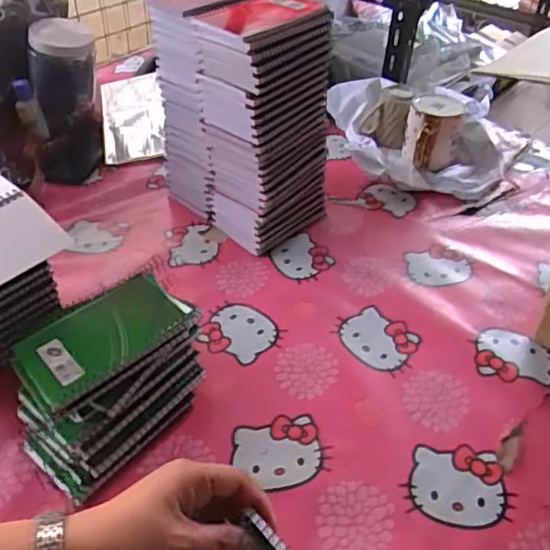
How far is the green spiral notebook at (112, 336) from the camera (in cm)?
50.5
